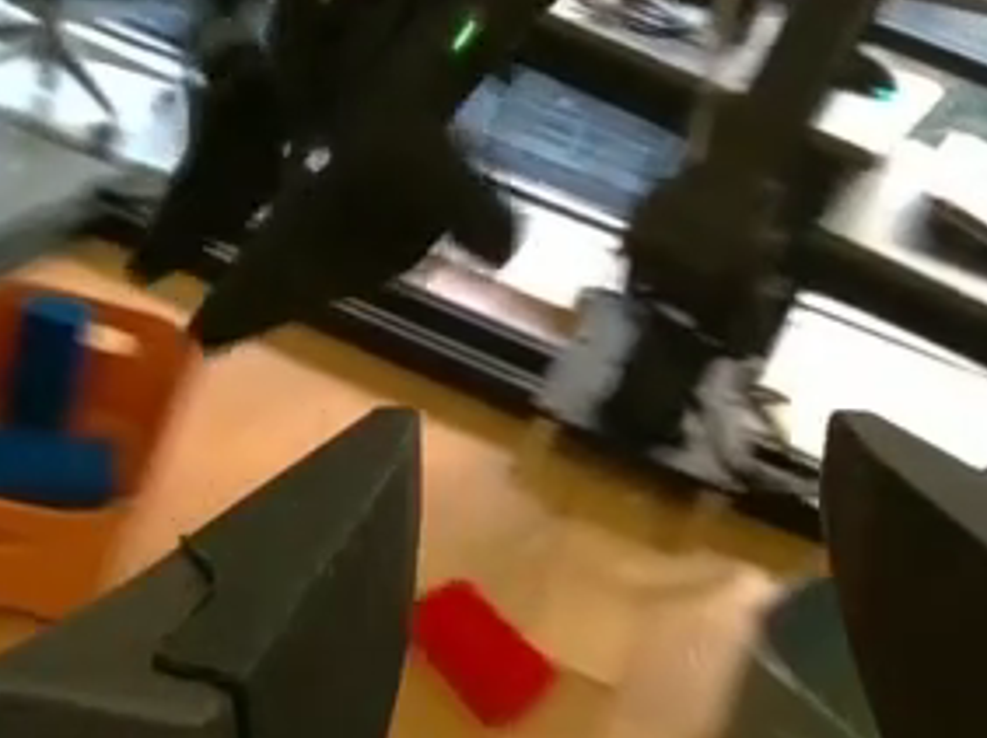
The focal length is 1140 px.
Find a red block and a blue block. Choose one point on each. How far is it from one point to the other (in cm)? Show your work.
Red block: at (498, 673), depth: about 47.2 cm
Blue block: at (33, 466), depth: about 47.4 cm
Gap in the image plane: about 21.4 cm
Depth gap = 47.4 - 47.2 = 0.2 cm
Straight-line distance = sqrt(gap in the image plane^2 + depth gap^2) = sqrt(21.4^2 + 0.2^2) = 21.4 cm
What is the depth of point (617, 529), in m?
0.622
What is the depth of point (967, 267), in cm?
106.4
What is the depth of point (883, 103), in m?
1.239
